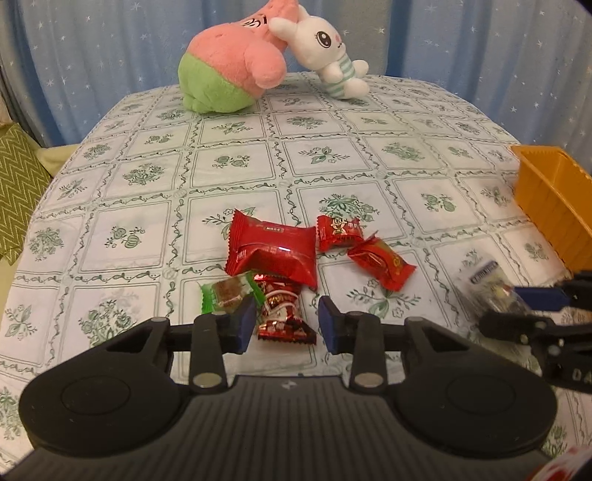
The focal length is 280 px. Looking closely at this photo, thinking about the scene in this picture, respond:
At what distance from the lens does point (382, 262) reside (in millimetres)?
187

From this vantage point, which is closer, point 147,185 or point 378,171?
point 147,185

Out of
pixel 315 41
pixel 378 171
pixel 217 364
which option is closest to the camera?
pixel 217 364

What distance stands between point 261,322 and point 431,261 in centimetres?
14.6

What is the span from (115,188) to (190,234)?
0.411 ft

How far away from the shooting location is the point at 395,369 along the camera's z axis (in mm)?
145

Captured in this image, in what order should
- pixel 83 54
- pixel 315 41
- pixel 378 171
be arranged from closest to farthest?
pixel 378 171
pixel 315 41
pixel 83 54

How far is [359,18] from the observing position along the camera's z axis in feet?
1.60

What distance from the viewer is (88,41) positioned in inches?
21.20

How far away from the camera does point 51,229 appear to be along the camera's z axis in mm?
215

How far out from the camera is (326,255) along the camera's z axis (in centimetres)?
20.9

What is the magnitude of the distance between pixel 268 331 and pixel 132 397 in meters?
0.10

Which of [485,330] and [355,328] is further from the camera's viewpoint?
[485,330]

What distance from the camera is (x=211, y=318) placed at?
0.315ft

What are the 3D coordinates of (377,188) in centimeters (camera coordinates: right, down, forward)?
(8.8, -4.5, 26.3)

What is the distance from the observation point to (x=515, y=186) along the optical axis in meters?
0.26

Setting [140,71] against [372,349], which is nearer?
[372,349]

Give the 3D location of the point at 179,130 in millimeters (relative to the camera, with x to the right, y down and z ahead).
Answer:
(-151, -143, 343)

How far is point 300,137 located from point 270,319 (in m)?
0.24

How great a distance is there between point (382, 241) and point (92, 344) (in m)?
0.24

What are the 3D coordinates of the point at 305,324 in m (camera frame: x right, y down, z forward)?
(0.010, 0.052, 0.154)

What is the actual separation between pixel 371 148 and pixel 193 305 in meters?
0.26

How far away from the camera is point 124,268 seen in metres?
0.19
